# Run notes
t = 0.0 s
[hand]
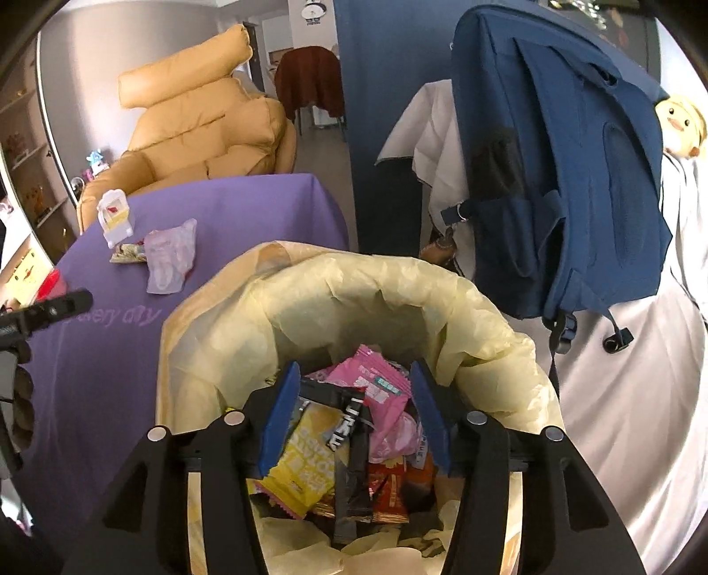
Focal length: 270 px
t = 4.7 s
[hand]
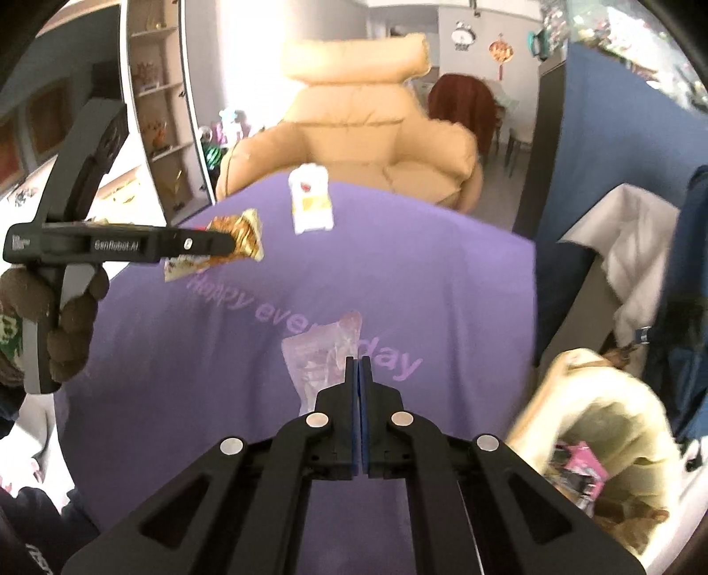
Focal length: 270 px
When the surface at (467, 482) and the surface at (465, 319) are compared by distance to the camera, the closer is the surface at (467, 482).
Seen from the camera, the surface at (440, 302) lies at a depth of 0.276 meters.
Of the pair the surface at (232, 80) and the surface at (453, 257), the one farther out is the surface at (232, 80).
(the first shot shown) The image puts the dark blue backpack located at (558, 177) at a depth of 0.159 meters.
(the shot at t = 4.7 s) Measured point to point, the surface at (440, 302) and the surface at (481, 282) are 0.067 meters apart.
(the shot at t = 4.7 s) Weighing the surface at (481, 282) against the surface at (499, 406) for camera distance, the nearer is the surface at (499, 406).
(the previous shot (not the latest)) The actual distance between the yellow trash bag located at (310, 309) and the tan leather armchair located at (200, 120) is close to 1.103 meters.
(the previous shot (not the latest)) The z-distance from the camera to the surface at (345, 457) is 0.154 meters.
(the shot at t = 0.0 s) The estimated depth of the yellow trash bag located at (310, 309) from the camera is 0.209 meters.
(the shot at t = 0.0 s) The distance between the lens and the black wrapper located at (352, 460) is 0.152 meters.
